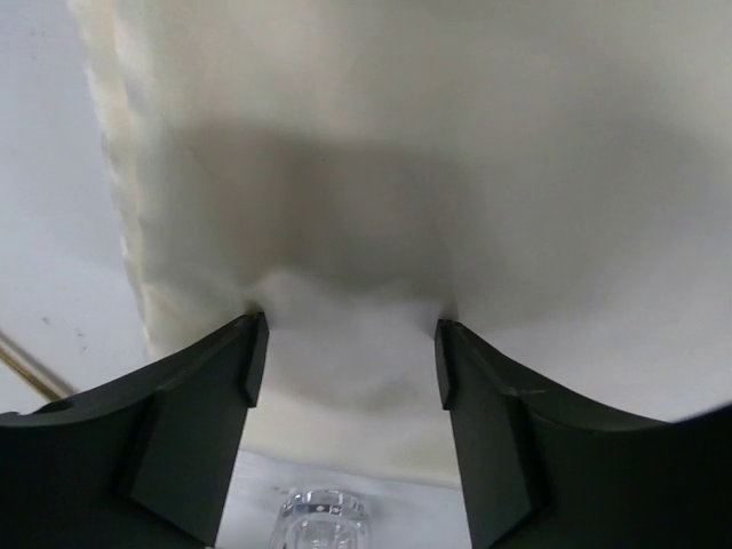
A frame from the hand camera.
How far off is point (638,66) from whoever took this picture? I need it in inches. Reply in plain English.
That's 3.9 inches.
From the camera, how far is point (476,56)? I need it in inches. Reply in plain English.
Close to 4.0 inches.
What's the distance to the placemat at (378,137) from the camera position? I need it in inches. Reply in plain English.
It's 4.4 inches away.
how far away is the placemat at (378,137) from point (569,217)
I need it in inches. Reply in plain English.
Around 2.2 inches.
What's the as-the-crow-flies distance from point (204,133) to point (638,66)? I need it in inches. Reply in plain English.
I get 4.1 inches.
